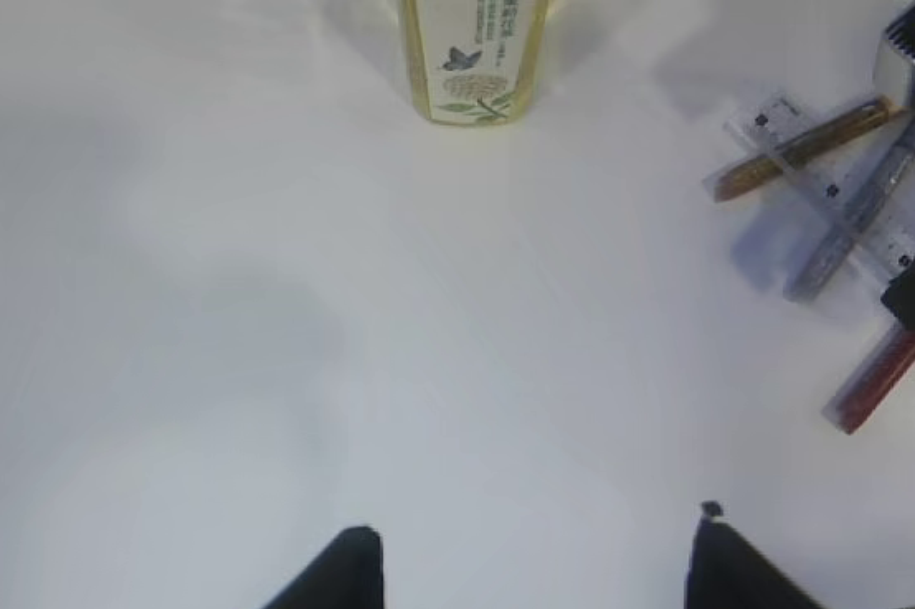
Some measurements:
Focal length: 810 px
Counting items across the picture from one side, which side, right or left, should you count from for the bottle at (473,50) to be counted after the silver glue tube?
Right.
Suppose each object is pasted where the other one was. Is the bottle at (473,50) now to the right or left of the silver glue tube?
Right.
